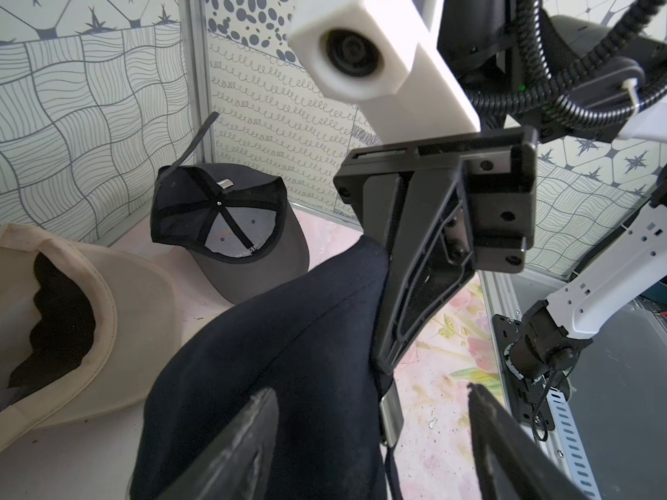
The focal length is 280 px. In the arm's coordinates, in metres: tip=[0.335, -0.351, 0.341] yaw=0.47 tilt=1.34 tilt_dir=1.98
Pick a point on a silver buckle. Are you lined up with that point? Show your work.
Silver buckle: at (392, 421)
Where the gripper would land if lowered straight down: (367, 410)
Gap right in the picture ~ 0.016 m
Gap up in the picture ~ 0.004 m
Picture right, in the arm's axes = (cos(yaw), sin(yaw)) = (cos(0.47), sin(0.47)) = (0.892, 0.453)
Picture up, in the arm's axes = (-sin(yaw), cos(yaw)) = (-0.453, 0.892)
Move = gap right * picture right + gap up * picture up = 0.016 * (0.892, 0.453) + 0.004 * (-0.453, 0.892) = (0.012, 0.011) m
Goal = tip + move = (0.335, -0.351) + (0.012, 0.011) = (0.347, -0.340) m
Length of the move = sqrt(0.012**2 + 0.011**2) = 0.016 m
Lined up (within 0.02 m)? 0.016 < 0.02, so yes
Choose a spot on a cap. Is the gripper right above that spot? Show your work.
Cap: at (78, 332)
Where the gripper would land if lowered straight down: (367, 410)
Gap right in the picture ~ -0.295 m
Gap up in the picture ~ 0.151 m
Picture right, in the arm's axes = (cos(yaw), sin(yaw)) = (cos(0.47), sin(0.47)) = (0.892, 0.453)
Picture up, in the arm's axes = (-sin(yaw), cos(yaw)) = (-0.453, 0.892)
Move = gap right * picture right + gap up * picture up = -0.295 * (0.892, 0.453) + 0.151 * (-0.453, 0.892) = (-0.332, 0.001) m
Goal = tip + move = (0.335, -0.351) + (-0.332, 0.001) = (0.003, -0.350) m
Length of the move = sqrt((-0.332)**2 + 0.001**2) = 0.332 m
Lined up (within 0.02 m)? 0.332 >= 0.02, so no
